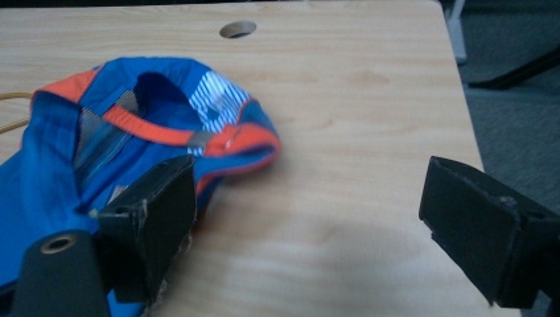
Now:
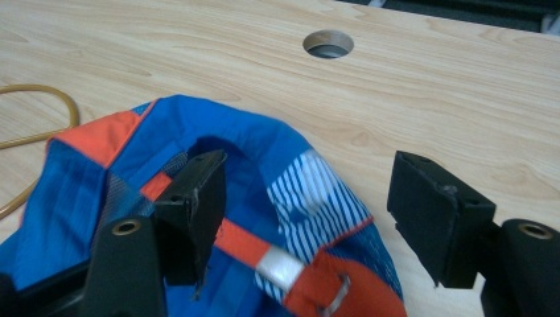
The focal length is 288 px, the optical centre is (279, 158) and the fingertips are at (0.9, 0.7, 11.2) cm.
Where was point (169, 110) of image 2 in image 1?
[116, 66]
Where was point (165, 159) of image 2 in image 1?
[117, 96]
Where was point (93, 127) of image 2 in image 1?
[64, 80]
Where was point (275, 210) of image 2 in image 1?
[197, 112]
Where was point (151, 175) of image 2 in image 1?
[109, 106]
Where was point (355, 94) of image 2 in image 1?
[258, 54]
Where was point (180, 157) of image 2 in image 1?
[127, 93]
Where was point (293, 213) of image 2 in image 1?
[209, 112]
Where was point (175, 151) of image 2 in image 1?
[123, 90]
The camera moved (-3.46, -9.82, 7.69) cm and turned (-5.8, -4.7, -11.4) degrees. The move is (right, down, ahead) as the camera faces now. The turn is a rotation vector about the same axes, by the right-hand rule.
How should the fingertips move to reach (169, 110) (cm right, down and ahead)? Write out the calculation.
Match in image 1: (116, 66)
Lens distortion: small
Without the rotation = (116, 66) rotated by (5.8, 4.7, 11.4) degrees = (163, 9)
Shift in y = 9 − 110 = -101 px
Pixels from centre = 9 − 158 = -149 px
Depth = (focal length × move down − pixels from centre × move ahead) / shift = (288 × (-9.82) − (-149) × 7.69) / (-101) = (-2828.16 − (-1145.81)) / (-101) = -1682.35 / (-101) = 16.7 cm
Right of the camera = (x − centre x) × depth / focal length = (169 − 279) × 16.7 / 288 = -6.4 cm
Down from the camera = (y − centre y) × depth / focal length = (110 − 158) × 16.7 / 288 = -2.8 cm
Offset = (right, down, depth) − fingertips = (-6.4, -2.8, 16.7) − (0.9, 0.7, 11.2) = (-7.3, -3.5, 5.5) cm
Would closing now pinch that exact spot? no
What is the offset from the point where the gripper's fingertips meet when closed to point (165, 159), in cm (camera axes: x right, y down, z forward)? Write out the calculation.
Match in image 1: (117, 96)
Lens distortion: small
Without the rotation = (117, 96) rotated by (5.8, 4.7, 11.4) degrees = (160, 39)
Shift in y = 39 − 159 = -120 px
Pixels from centre = 39 − 158 = -119 px
Depth = (focal length × move down − pixels from centre × move ahead) / shift = (288 × (-9.82) − (-119) × 7.69) / (-120) = (-2828.16 − (-915.11)) / (-120) = -1913.05 / (-120) = 15.9 cm
Right of the camera = (x − centre x) × depth / focal length = (165 − 279) × 15.9 / 288 = -6.3 cm
Down from the camera = (y − centre y) × depth / focal length = (159 − 158) × 15.9 / 288 = 0.1 cm
Offset = (right, down, depth) − fingertips = (-6.3, 0.1, 15.9) − (0.9, 0.7, 11.2) = (-7.2, -0.6, 4.7) cm
Would closing now pinch that exact spot? no
